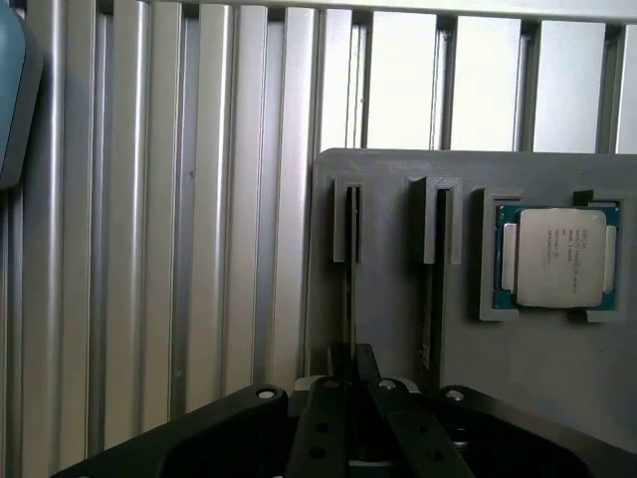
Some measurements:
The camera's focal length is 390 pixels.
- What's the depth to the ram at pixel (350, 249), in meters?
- Approx. 0.157 meters.
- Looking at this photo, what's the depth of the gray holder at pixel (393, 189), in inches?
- Approx. 7.0 inches.
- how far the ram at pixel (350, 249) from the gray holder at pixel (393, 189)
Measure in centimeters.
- Approx. 4.0 centimeters.
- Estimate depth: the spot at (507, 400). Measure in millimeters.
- Approx. 181 millimeters.
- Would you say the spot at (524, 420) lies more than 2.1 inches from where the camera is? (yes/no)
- Yes.
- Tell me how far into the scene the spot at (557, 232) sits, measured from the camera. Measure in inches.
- Approx. 6.4 inches.
